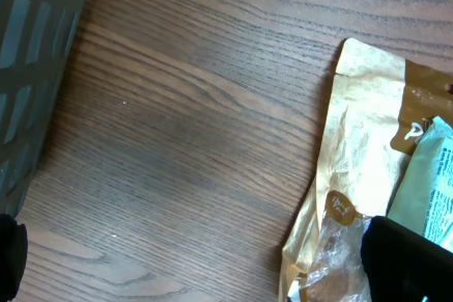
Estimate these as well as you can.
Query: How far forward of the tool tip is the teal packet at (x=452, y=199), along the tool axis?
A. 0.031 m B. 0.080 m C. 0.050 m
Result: B
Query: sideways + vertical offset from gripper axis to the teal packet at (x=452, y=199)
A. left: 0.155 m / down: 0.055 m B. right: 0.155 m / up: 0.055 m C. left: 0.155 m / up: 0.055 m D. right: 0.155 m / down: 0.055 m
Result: D
